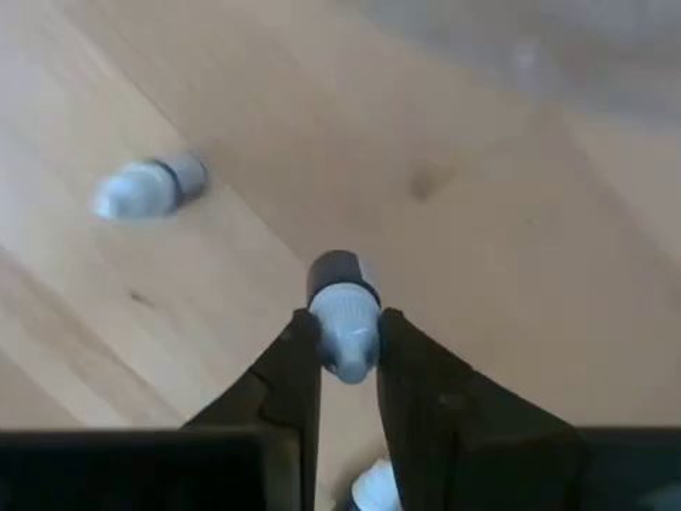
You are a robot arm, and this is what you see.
Measured in 3D, the distance from pixel column 185, row 347 to pixel column 539, row 205 is 14.4 centimetres.
The z-distance from the camera to pixel column 539, row 205 is 15.0 centimetres.
The Euclidean distance from pixel column 163, row 43 to pixel column 571, row 196 measures 14.1 centimetres.
The camera is separated from pixel column 544, row 239 by 15.3 centimetres.
In this photo, of pixel column 582, row 483 and pixel column 163, row 43, the one closer to the camera is pixel column 582, row 483.
The distance separating pixel column 582, row 483 and pixel column 544, row 239 is roughly 12.4 centimetres.
